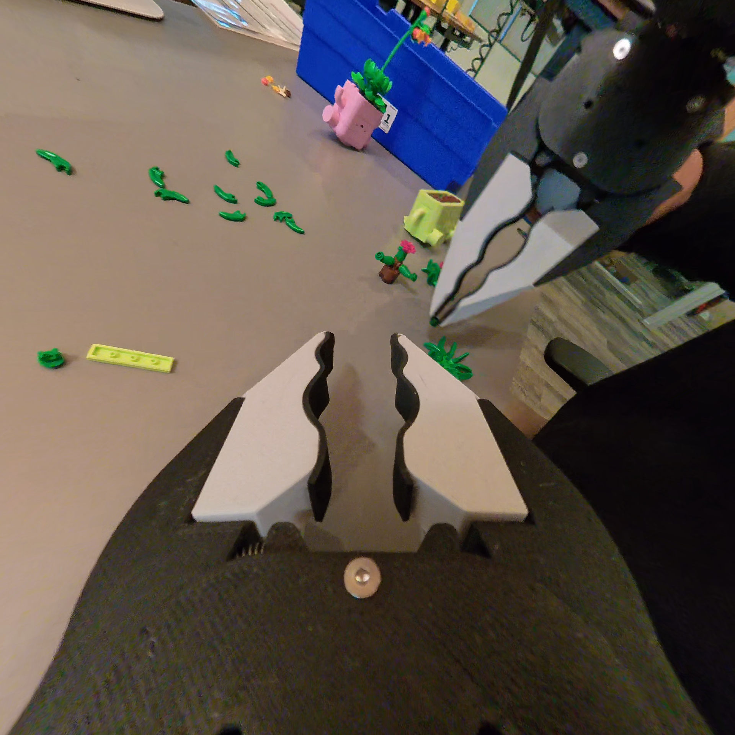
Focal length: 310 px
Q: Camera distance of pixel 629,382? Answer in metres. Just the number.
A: 0.259
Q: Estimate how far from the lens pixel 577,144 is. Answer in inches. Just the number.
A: 6.1
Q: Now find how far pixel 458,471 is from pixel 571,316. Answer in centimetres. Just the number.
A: 277.3
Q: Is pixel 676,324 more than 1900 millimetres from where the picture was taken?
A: Yes.
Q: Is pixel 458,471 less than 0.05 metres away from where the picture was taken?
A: No.
